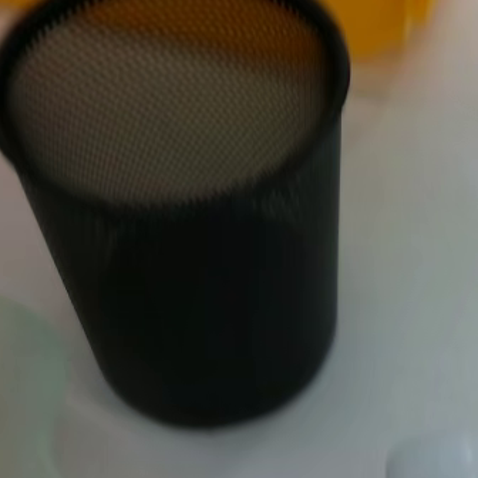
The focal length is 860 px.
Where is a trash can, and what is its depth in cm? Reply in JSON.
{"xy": [164, 101], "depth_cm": 24.0}
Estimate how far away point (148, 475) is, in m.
0.247
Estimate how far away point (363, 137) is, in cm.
32.2
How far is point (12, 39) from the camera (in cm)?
20.2
